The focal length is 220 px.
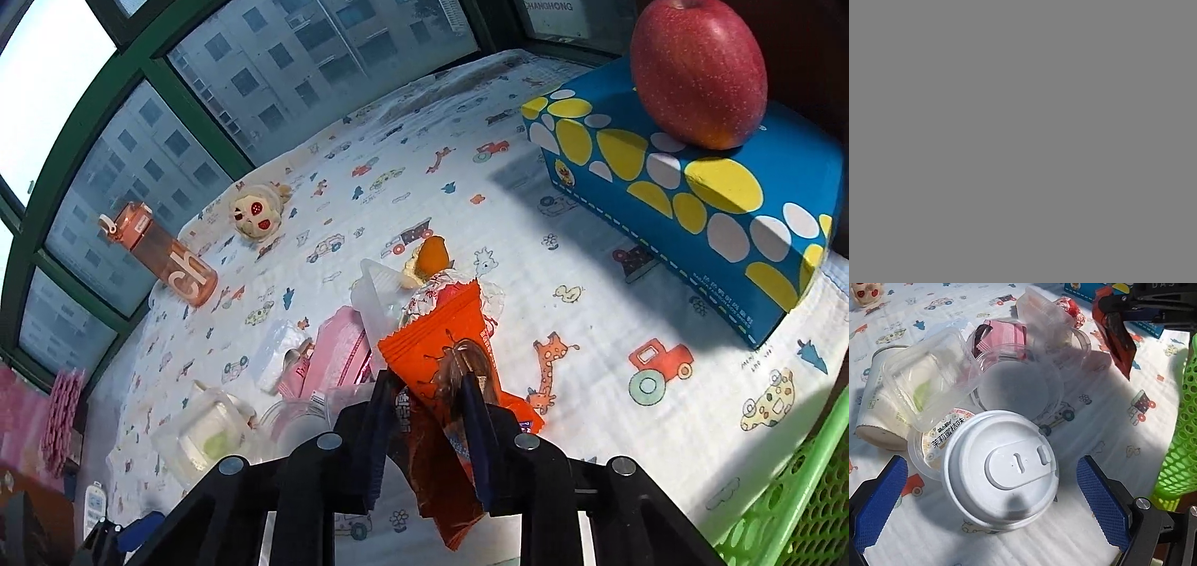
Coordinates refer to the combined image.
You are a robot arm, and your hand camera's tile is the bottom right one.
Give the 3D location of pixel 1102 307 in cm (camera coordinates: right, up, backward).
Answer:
(8.6, 11.5, -18.9)

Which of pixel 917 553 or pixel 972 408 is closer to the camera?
pixel 917 553

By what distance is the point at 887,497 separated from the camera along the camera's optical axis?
3.22 inches

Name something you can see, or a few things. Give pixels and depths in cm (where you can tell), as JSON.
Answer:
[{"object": "printed lid", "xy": [939, 437], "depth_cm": 16.5}, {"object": "clear round lid", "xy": [1020, 383]}, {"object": "white-lidded paper cup", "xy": [1001, 473], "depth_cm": 14.4}, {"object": "small plush toy", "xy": [866, 285], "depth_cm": 26.7}, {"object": "clear plastic box", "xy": [928, 377]}, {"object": "tipped paper cup", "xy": [878, 408], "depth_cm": 14.1}]

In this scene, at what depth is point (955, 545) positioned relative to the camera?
0.146 meters

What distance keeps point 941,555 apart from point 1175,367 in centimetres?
38.8

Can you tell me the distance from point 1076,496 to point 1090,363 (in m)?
0.172

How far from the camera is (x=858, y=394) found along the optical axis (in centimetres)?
20.5

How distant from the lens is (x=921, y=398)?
16.9 cm

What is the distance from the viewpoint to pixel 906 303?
12.43 inches

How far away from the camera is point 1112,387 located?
248 mm

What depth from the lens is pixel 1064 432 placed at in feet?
0.694

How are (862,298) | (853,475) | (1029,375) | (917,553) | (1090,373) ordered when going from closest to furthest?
1. (917,553)
2. (853,475)
3. (1029,375)
4. (1090,373)
5. (862,298)

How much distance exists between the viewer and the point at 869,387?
0.492ft

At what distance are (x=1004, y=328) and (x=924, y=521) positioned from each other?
23.9cm

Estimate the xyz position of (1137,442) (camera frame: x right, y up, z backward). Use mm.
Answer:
(123, -22, -209)

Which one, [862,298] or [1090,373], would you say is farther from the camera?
[862,298]

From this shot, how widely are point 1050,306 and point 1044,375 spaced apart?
9.1cm
